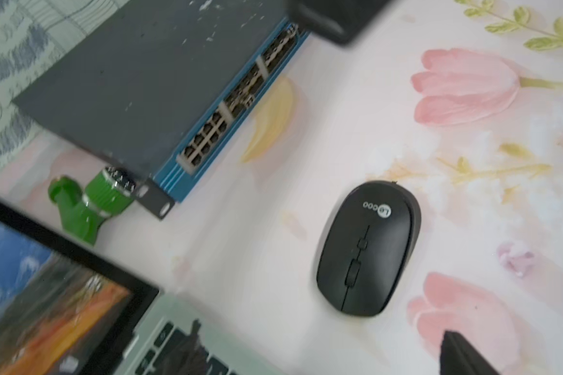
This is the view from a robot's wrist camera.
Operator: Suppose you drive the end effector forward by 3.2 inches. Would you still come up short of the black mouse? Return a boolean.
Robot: True
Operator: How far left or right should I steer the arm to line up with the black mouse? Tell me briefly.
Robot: Roughly 1.2 inches right for the black mouse.
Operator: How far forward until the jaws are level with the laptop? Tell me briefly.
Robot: The laptop is 2.8 inches ahead.
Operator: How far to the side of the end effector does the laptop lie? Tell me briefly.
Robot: Best guess: 7.3 inches left.
